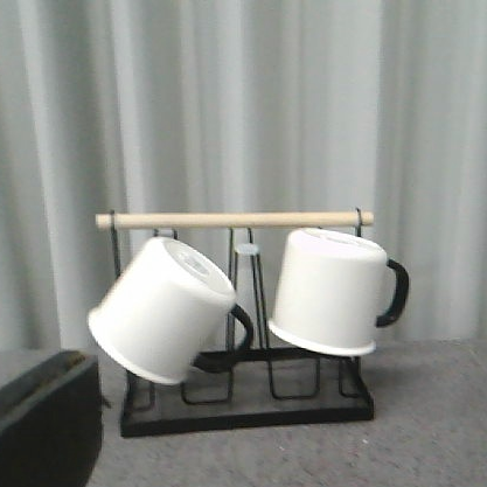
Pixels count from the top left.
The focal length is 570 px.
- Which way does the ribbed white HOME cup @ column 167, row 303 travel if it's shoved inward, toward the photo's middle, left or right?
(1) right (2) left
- 1
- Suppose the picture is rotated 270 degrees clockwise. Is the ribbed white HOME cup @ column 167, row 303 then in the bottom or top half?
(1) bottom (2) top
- 1
